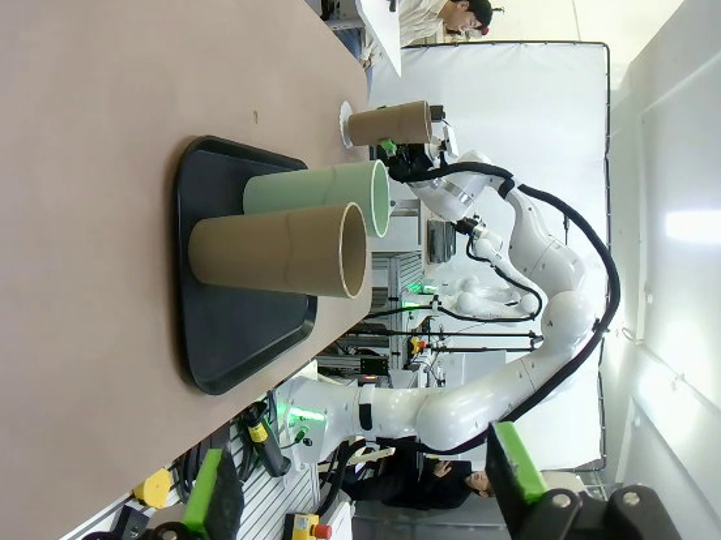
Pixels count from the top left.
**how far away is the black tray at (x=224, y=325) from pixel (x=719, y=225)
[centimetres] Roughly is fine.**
Roughly 313 centimetres

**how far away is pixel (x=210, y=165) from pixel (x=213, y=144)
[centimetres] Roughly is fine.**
Roughly 2 centimetres

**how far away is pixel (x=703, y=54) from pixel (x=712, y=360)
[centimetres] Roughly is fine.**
Roughly 207 centimetres

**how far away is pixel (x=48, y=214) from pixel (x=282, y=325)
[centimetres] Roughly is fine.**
Roughly 40 centimetres

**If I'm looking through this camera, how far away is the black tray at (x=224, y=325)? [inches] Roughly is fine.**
Roughly 19 inches

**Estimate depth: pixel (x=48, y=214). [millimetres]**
Roughly 268 millimetres

